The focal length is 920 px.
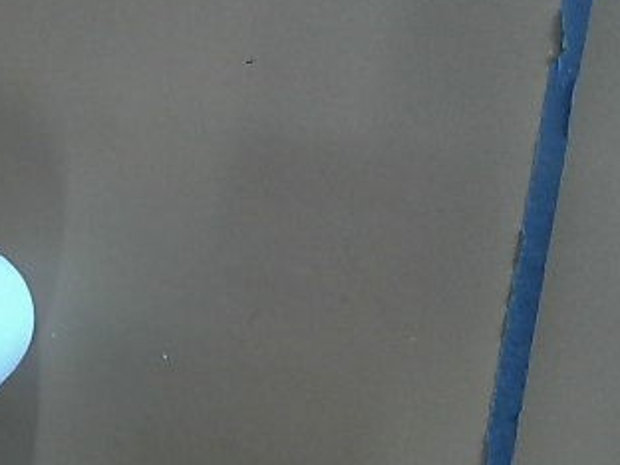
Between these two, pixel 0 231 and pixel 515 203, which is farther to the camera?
pixel 0 231

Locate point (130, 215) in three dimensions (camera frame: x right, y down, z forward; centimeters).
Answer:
(-6.6, -0.6, 33.3)

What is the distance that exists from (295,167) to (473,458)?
119mm

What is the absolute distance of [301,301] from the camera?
0.325 m

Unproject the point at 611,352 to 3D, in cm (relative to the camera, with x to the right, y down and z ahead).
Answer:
(10.1, 4.1, 31.3)

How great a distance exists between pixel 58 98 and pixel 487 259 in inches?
6.53

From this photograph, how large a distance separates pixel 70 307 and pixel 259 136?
9.4cm

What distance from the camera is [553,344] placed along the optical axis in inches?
12.41

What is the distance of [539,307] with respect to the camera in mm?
316

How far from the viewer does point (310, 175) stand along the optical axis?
0.326 metres

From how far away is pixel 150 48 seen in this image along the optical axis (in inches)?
13.16

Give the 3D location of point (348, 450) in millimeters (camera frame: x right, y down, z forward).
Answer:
(14, 77, 322)

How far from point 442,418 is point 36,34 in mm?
203

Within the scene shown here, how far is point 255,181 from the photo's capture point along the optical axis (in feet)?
1.077

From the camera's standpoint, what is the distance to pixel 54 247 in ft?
1.104

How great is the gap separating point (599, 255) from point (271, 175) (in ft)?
0.380

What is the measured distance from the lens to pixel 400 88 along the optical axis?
1.061ft

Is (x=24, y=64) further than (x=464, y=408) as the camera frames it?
Yes

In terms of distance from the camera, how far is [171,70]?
1.093 ft

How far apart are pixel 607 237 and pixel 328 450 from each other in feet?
0.394
